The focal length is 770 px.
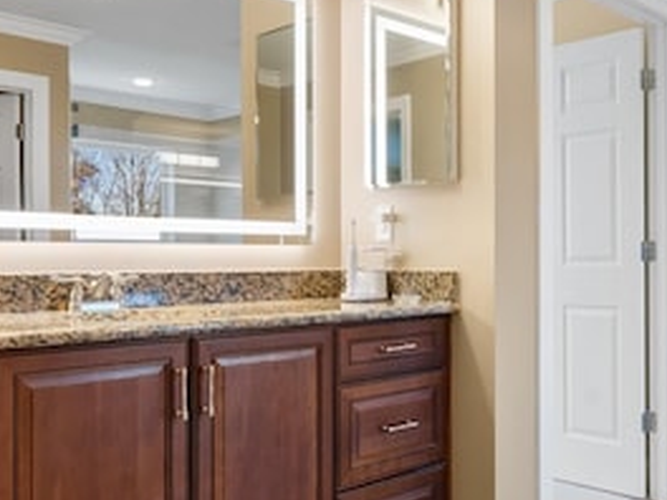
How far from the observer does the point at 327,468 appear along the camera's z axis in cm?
217

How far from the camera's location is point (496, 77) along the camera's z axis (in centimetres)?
239

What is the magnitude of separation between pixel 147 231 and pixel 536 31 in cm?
141

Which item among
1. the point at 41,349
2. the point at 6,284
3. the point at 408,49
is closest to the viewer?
the point at 41,349

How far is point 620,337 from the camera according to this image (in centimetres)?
332

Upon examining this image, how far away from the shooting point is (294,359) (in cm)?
210

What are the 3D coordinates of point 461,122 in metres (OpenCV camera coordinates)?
(0.42, -0.41, 2.46)

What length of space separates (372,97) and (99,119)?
2.89 feet

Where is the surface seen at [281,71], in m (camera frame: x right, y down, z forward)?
(-0.16, -0.62, 2.78)

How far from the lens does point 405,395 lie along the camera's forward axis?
235cm

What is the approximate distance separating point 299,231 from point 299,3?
81 centimetres

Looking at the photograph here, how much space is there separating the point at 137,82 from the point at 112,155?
254 mm

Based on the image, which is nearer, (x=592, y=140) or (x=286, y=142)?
(x=286, y=142)

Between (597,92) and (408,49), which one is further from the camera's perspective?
(597,92)

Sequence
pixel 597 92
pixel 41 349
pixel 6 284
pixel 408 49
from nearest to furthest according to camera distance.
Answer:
pixel 41 349
pixel 6 284
pixel 408 49
pixel 597 92

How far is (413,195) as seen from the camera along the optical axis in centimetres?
262

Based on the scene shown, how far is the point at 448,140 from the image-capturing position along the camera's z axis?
97.4 inches

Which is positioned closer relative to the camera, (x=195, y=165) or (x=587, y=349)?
(x=195, y=165)

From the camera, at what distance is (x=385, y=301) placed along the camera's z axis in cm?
259

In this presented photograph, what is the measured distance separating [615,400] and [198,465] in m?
2.16

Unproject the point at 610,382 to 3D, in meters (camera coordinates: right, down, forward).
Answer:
(1.28, 0.61, 3.37)

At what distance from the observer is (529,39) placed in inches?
98.1

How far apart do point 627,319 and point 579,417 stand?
569mm
